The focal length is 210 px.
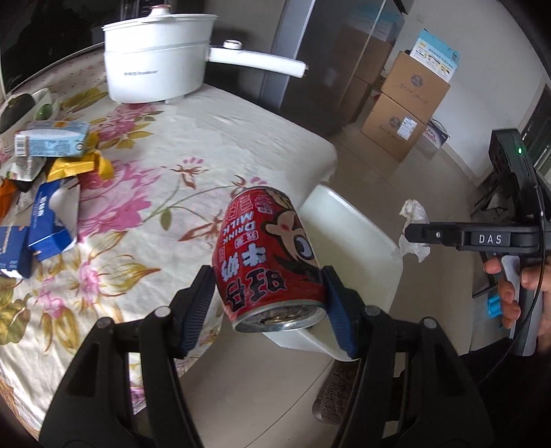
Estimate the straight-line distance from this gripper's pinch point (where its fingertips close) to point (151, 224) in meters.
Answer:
0.129

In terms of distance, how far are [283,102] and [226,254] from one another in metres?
0.478

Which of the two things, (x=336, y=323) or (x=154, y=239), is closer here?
(x=336, y=323)

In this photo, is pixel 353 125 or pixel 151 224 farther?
pixel 353 125

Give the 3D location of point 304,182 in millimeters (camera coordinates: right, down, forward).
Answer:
(49, -46, 271)

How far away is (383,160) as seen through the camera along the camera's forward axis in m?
1.010

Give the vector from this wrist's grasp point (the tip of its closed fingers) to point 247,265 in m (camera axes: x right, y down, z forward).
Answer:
(-0.008, -0.012, -0.034)

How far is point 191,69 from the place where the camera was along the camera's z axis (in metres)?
0.305

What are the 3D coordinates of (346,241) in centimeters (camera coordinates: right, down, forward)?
(15.1, 4.7, 37.9)

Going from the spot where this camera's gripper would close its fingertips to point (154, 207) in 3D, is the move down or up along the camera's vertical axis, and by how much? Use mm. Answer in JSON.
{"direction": "up", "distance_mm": 44}

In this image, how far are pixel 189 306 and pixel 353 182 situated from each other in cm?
84.6

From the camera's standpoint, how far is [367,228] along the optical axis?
1.098ft

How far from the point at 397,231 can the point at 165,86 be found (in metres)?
0.869

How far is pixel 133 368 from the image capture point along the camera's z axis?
114mm

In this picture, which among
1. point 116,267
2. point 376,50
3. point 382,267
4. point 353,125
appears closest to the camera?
point 116,267

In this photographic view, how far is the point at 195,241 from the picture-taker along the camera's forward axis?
0.188 meters

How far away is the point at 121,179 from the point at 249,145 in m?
0.181

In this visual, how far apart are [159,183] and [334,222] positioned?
0.297 meters

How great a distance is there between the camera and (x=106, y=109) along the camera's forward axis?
0.289 meters

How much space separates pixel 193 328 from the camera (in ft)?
0.245

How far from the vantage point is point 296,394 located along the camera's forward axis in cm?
35.7

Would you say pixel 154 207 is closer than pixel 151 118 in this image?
Yes

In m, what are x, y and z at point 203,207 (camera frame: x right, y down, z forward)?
(-0.065, -0.010, 0.213)

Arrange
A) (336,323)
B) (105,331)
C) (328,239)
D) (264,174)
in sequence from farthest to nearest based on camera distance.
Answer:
(328,239), (264,174), (336,323), (105,331)

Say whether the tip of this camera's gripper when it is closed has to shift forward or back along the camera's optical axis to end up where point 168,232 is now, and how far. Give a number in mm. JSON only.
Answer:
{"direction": "forward", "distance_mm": 57}

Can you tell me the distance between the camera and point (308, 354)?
1.377 ft

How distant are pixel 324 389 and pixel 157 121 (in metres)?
0.654
